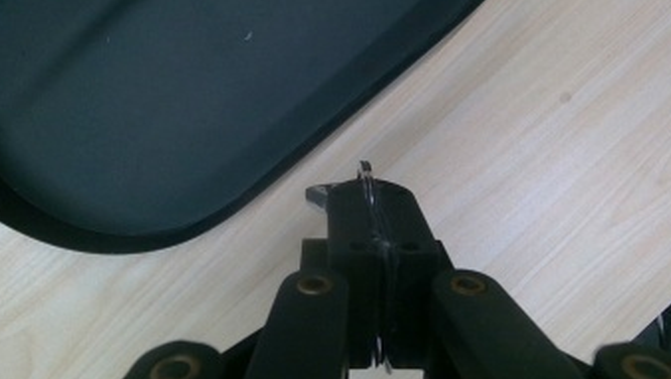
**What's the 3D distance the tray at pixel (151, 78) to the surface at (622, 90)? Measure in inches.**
10.1 inches.

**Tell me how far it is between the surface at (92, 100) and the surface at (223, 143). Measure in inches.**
2.5 inches.

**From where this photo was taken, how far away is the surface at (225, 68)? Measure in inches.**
8.2 inches.

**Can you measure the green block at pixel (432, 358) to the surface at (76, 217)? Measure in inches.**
Not found.

